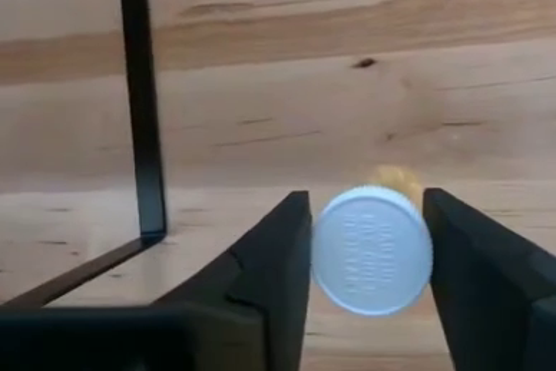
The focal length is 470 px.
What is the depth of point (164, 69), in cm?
17.6
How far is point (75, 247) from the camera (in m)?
0.186
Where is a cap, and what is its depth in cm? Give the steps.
Pixel: (370, 235)
Opposite edges: (372, 186), (372, 315)
Span in the image = 315 − 186 = 129 px
Real span ≈ 2.6 cm
Distance = focal length × real span / span in the image = 470 × 2.6 / 129 = 9.5 cm
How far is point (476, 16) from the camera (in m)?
0.154
